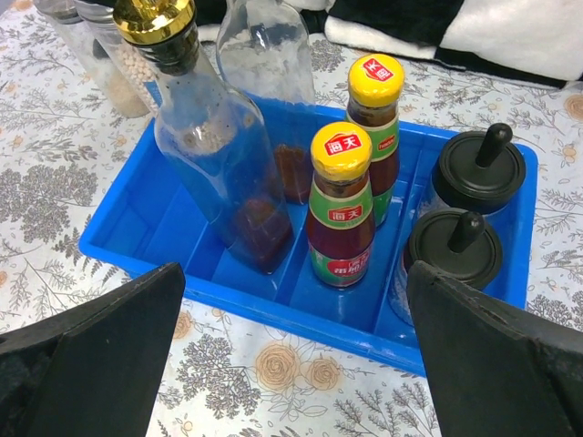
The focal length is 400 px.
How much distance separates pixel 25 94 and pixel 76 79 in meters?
0.076

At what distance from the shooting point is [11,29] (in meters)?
0.624

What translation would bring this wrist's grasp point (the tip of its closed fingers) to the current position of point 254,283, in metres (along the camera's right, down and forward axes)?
(-0.036, 0.043, 0.232)

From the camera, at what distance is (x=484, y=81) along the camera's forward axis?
0.468 m

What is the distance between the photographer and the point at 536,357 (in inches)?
2.71

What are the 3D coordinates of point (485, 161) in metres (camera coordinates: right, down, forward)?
(0.138, -0.040, 0.278)

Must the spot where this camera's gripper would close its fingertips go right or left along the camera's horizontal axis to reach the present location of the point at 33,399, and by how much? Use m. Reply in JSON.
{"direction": "left", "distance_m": 0.045}

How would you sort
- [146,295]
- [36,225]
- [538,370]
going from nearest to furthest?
1. [538,370]
2. [146,295]
3. [36,225]

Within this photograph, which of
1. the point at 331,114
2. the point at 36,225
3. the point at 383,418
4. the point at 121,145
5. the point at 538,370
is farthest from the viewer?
the point at 121,145

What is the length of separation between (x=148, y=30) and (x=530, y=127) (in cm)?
42.1

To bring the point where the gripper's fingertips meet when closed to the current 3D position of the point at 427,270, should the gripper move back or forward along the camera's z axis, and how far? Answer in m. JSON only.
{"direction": "back", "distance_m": 0.021}

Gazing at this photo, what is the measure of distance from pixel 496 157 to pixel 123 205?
315 millimetres

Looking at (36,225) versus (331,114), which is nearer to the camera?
(331,114)

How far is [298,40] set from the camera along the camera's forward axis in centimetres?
26.5

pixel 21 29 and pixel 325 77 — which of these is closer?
pixel 325 77

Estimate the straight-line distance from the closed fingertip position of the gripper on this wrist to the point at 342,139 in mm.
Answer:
93

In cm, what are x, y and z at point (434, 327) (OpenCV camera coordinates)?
(4.4, 3.3, 11.9)

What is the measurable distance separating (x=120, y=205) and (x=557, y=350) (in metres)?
0.356

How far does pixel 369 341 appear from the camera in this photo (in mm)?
270

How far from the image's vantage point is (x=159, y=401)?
34.8 centimetres

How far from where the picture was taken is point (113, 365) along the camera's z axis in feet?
0.312

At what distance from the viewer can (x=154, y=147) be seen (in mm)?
382

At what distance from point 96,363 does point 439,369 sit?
0.303 feet

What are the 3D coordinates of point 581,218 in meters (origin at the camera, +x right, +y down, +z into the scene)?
(0.283, 0.000, 0.378)

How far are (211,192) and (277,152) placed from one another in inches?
4.26

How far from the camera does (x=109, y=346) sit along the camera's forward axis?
0.307 ft

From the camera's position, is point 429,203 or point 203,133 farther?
point 429,203
